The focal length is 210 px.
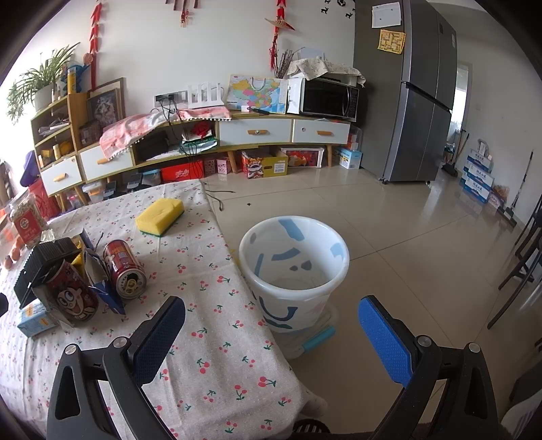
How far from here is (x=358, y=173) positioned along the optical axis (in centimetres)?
150.4

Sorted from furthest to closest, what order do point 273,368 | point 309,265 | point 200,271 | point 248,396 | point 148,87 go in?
point 148,87 > point 309,265 > point 200,271 > point 273,368 > point 248,396

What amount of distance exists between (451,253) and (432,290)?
0.390 meters

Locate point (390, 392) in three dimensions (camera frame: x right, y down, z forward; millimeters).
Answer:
(318, 417, 380)

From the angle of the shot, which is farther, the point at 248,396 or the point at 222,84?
the point at 222,84

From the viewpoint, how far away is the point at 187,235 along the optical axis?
347mm

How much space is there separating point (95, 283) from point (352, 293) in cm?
67.8

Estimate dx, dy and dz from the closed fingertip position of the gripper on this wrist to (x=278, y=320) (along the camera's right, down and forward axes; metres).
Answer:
(0.010, 0.113, 0.234)

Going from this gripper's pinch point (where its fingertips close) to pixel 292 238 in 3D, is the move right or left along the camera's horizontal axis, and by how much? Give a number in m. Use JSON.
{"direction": "right", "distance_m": 0.041}

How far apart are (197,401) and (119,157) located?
1304mm

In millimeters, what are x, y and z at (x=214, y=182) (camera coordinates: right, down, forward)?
(-359, -343, 1226)

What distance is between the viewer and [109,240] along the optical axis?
0.323 m

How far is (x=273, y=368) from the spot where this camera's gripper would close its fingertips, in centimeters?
11.5

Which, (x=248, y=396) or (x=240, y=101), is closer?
(x=248, y=396)

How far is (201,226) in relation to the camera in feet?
1.227

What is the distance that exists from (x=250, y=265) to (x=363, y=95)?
164.0 centimetres

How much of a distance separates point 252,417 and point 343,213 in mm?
1007

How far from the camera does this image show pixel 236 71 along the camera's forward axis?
107.9cm

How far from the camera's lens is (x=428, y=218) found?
1.061 m

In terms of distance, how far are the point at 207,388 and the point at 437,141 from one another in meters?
2.126

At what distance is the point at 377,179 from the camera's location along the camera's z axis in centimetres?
145.5

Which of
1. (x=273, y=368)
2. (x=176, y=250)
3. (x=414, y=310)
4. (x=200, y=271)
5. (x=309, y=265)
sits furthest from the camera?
(x=414, y=310)

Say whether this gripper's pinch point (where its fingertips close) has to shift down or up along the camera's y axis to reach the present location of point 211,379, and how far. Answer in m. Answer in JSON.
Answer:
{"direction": "down", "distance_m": 0.105}

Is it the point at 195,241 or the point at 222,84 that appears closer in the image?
the point at 195,241

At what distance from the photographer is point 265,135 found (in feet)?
3.955

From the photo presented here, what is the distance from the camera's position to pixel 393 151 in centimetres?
121.9

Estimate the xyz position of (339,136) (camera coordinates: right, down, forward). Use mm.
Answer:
(501, -757, 1363)
